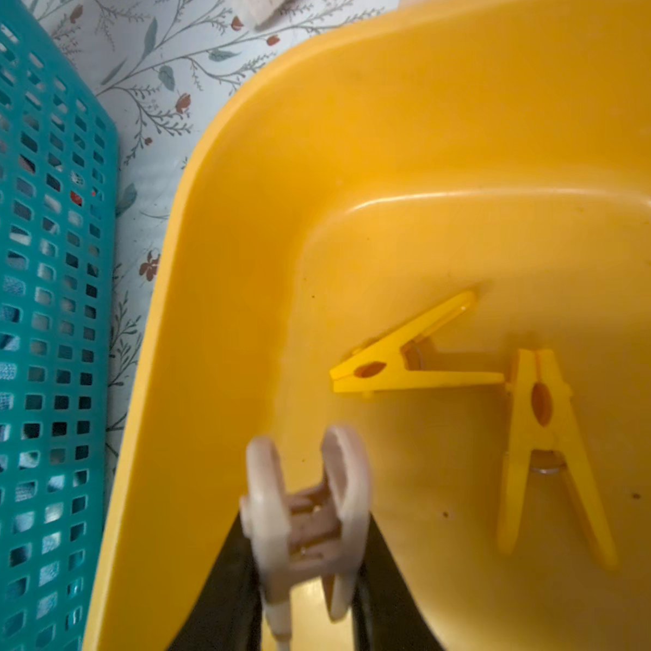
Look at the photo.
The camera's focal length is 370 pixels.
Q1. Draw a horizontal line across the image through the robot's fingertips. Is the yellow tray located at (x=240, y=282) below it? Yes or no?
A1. No.

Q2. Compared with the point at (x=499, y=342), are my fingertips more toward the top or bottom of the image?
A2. The fingertips are closer to the bottom edge than the point at (x=499, y=342).

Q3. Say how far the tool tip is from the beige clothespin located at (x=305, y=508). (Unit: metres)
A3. The fingertips are 0.024 m from the beige clothespin located at (x=305, y=508).

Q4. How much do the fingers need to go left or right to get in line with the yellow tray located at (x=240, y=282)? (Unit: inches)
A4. It comes to 1.0 in left.

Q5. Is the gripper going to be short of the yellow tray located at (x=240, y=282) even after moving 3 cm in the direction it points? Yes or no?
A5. yes

